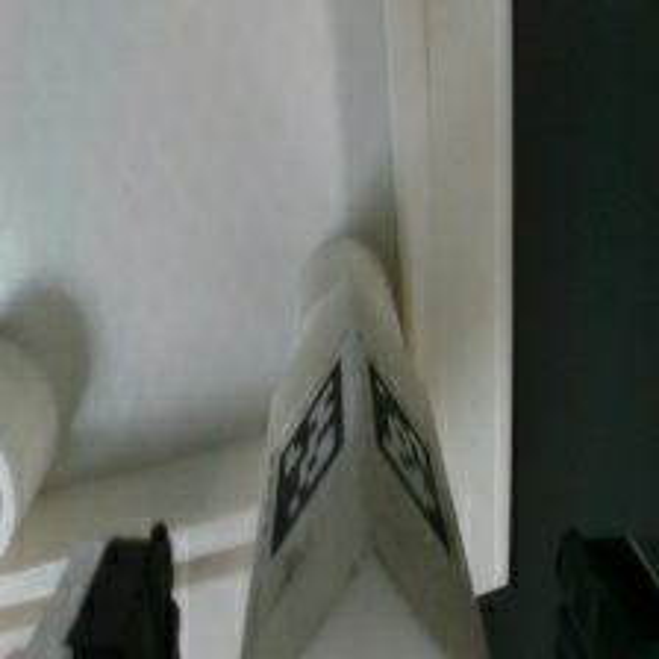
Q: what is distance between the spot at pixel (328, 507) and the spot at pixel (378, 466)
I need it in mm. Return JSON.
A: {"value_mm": 9}
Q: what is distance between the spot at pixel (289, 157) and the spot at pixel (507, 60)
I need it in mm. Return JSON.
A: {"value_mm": 63}
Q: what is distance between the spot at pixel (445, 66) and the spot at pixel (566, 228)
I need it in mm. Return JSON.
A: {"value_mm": 66}
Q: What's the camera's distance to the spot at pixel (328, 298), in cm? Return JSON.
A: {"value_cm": 11.0}
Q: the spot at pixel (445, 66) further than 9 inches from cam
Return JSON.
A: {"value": false}
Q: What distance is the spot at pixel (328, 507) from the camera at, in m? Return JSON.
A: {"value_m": 0.078}
